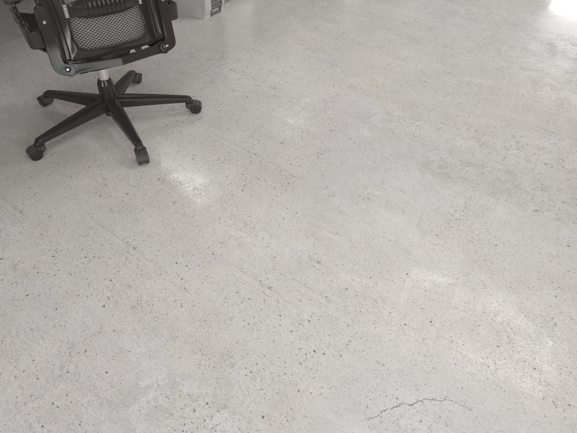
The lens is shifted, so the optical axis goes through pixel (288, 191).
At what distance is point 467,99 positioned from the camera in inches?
103

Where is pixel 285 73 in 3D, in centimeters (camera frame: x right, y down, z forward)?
(-1, -65, 277)

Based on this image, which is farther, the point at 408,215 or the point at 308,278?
the point at 408,215

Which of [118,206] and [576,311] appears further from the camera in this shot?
[118,206]

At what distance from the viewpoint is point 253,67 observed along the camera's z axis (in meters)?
2.82

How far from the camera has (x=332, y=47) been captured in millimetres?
3061

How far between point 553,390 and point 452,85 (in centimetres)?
177

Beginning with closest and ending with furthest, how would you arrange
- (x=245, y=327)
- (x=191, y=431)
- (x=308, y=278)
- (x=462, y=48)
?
1. (x=191, y=431)
2. (x=245, y=327)
3. (x=308, y=278)
4. (x=462, y=48)

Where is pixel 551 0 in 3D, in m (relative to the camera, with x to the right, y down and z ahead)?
(2.03, -1.47, 3.84)

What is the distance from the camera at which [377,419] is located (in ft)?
4.28

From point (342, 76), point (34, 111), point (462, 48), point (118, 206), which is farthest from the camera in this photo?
point (462, 48)

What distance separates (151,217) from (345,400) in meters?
0.96

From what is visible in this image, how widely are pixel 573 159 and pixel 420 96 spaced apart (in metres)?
0.79

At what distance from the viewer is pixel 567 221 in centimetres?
191

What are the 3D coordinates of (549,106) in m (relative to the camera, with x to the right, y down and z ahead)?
(1.36, -0.44, 2.59)

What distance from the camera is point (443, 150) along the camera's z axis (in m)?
2.25

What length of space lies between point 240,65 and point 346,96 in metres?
0.66

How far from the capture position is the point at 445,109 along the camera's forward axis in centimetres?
253

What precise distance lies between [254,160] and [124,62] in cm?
65

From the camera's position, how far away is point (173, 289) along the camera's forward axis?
1607 mm

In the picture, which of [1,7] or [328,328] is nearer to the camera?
[328,328]

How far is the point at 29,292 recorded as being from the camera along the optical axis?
5.19ft

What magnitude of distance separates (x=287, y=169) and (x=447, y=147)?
754 millimetres
